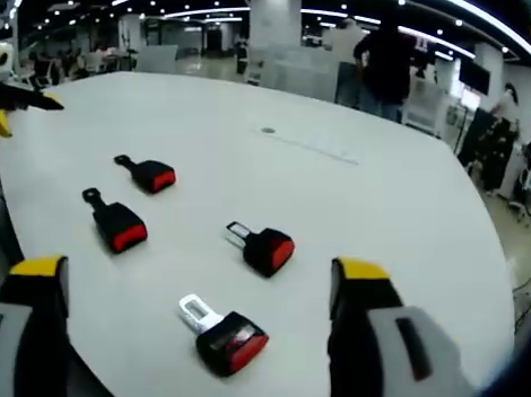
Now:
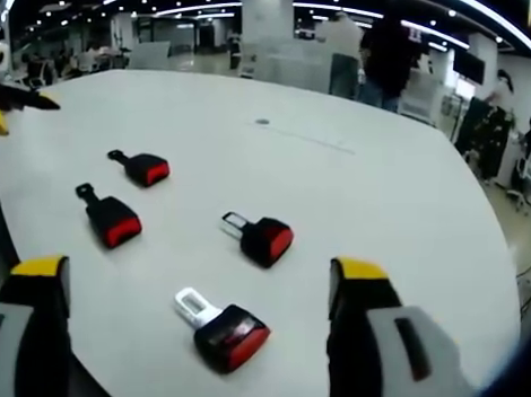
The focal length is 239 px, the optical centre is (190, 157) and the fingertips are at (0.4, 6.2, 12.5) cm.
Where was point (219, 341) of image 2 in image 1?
[221, 346]
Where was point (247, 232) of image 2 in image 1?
[250, 242]
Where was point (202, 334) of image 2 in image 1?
[204, 339]
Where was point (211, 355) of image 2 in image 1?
[213, 359]
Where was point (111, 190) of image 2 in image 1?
[117, 195]
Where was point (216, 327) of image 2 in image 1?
[217, 333]
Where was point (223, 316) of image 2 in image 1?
[224, 322]
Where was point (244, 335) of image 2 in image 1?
[244, 341]
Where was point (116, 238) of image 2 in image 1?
[123, 244]
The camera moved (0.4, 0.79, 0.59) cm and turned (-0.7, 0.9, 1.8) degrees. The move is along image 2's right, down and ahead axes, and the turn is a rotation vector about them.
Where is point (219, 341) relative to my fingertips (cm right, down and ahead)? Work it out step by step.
Same point in image 1: (221, 346)
Lens distortion: too large to triangulate
Depth by eye ≈ 13.5 cm
Right of the camera ≈ 2.2 cm
Down from the camera ≈ 13.5 cm
From the fingertips = (right, down, depth) − fingertips = (2.2, 13.5, 13.5) − (0.4, 6.2, 12.5) = (1.8, 7.3, 1.0) cm
Would closing now pinch that exact spot? no
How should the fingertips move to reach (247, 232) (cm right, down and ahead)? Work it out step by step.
Same point in image 1: (250, 242)
Lens distortion: small
Without the rotation = (250, 242) rotated by (0.7, -0.9, -1.8) degrees = (248, 237)
Parallax in y = 237 − 232 = 5 px, too small to triangulate
Depth by eye ≈ 24.1 cm
Right of the camera ≈ 6.2 cm
Down from the camera ≈ 8.1 cm
From the fingertips = (right, down, depth) − fingertips = (6.2, 8.1, 24.1) − (0.4, 6.2, 12.5) = (5.8, 1.9, 11.6) cm
Would closing now pinch that exact spot? no
